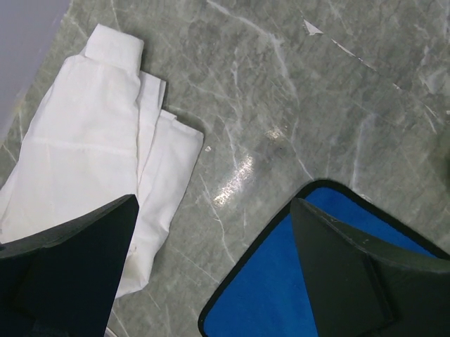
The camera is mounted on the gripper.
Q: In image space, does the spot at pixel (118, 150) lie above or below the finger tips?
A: above
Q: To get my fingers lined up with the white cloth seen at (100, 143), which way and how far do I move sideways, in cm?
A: left 15 cm
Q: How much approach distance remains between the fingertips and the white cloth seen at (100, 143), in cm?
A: 17 cm
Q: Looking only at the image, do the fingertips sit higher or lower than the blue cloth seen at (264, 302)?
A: higher
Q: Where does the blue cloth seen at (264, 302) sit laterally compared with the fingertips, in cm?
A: right 6 cm
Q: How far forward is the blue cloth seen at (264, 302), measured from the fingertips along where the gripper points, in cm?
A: 1 cm
